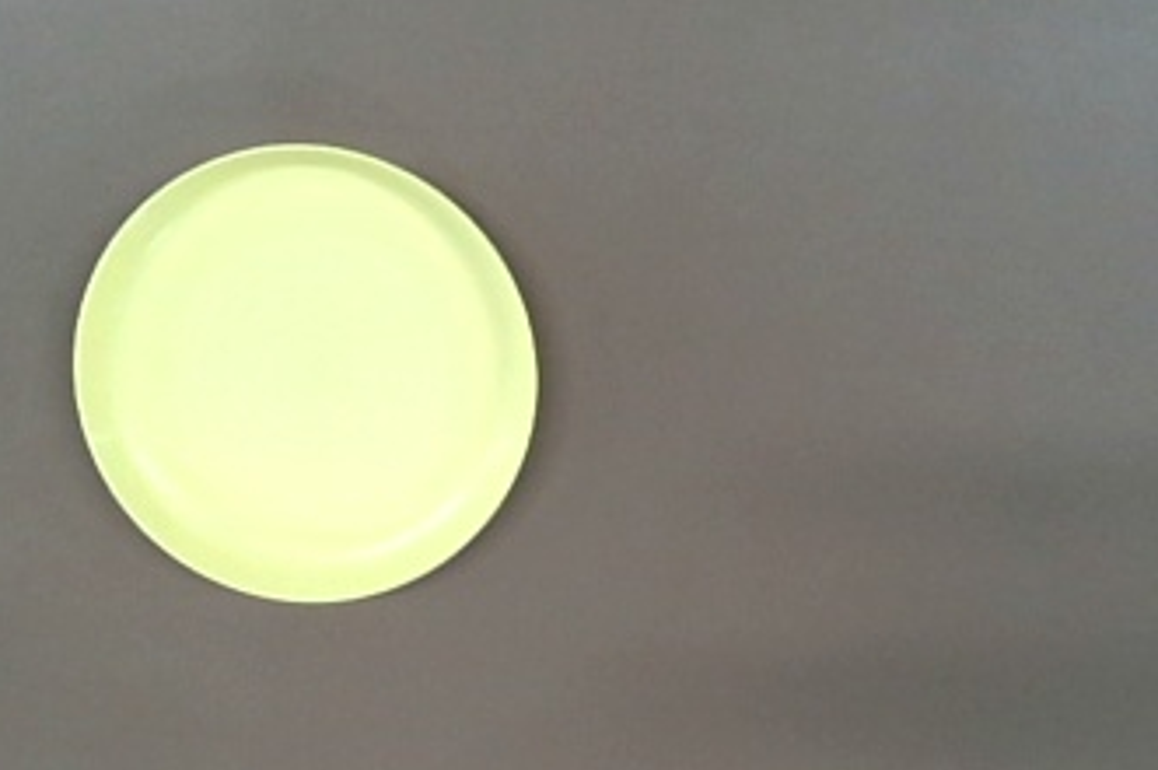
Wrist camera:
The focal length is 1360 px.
> The yellow plate — how wide is it in reality in millimetres?
184
> What depth does the camera see the yellow plate at in millimetres?
547
